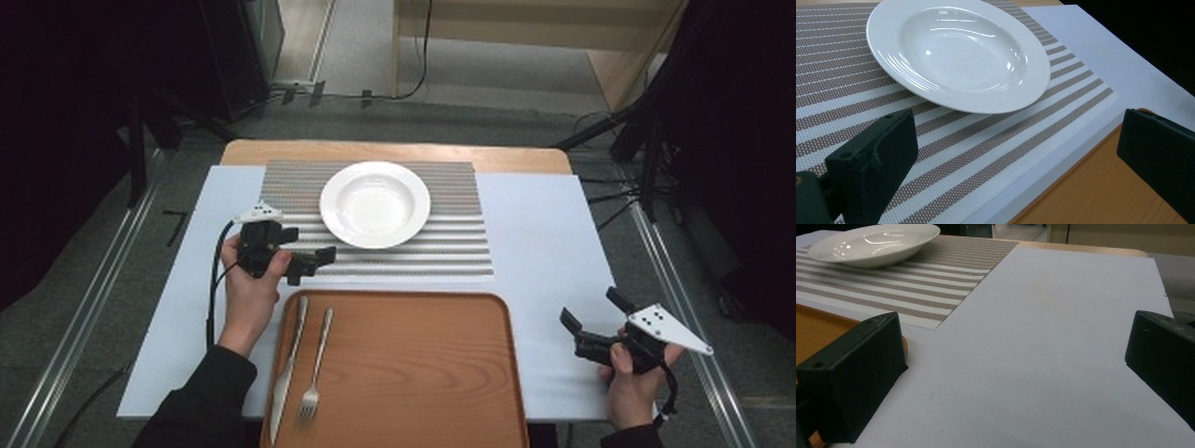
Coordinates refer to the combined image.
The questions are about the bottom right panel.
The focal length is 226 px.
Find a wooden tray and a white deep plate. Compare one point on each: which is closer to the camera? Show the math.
Wooden tray: pixel (805, 328), depth ≈ 23.8 cm
White deep plate: pixel (875, 243), depth ≈ 44.8 cm
Depths: 23.8 < 44.8
Answer: wooden tray
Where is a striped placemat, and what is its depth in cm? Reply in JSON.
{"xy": [935, 277], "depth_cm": 33.4}
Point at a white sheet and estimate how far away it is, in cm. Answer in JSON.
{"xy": [1059, 328], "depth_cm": 22.3}
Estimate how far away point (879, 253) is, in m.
0.422
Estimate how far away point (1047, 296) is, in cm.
27.5
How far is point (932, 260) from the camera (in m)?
0.389
